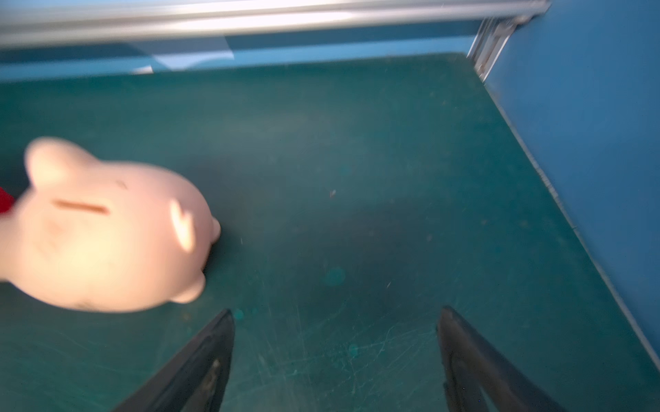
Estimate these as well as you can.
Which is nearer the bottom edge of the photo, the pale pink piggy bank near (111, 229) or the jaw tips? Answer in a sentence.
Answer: The jaw tips are closer to the bottom edge than the pale pink piggy bank near (111, 229).
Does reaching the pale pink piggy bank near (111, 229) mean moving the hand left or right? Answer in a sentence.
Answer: The lateral correction needed for the pale pink piggy bank near (111, 229) is to the left.
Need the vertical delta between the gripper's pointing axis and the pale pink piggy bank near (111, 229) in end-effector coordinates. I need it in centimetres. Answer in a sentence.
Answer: Relative to where the jaws point in the wrist view, the pale pink piggy bank near (111, 229) is 0.8 cm up.
